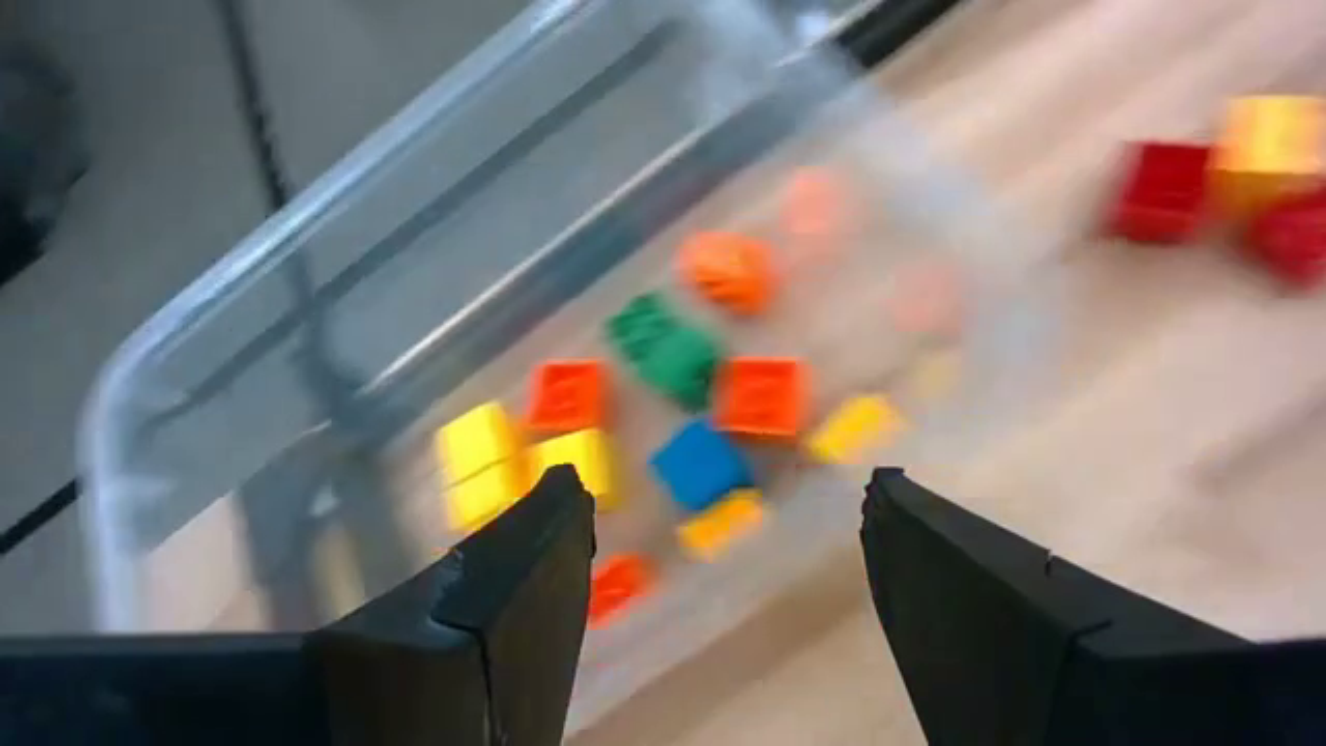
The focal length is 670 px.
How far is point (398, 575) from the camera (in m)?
0.341
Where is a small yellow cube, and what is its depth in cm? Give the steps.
Pixel: (1269, 154)
Endpoints: (1269, 96), (1269, 202)
Size in the image = 202 - 96 = 106 px
True size ≈ 3.8 cm
Depth = focal length × true size / size in the image = 670 × 3.8 / 106 = 24.0 cm
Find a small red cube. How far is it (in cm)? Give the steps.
Pixel: (1157, 214)
Endpoints: (1155, 241), (1162, 144)
Size in the image = √((1162 - 1155)² + (241 - 144)²) = 97 px
True size ≈ 3.6 cm
Depth = focal length × true size / size in the image = 670 × 3.6 / 97 = 24.9 cm
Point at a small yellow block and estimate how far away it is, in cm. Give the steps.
Pixel: (867, 421)
Endpoints: (818, 458), (889, 404)
Size in the image = √((889 - 818)² + (458 - 404)²) = 89 px
True size ≈ 3.3 cm
Depth = focal length × true size / size in the image = 670 × 3.3 / 89 = 24.8 cm
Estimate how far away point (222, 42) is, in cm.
230.0
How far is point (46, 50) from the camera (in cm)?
276.3
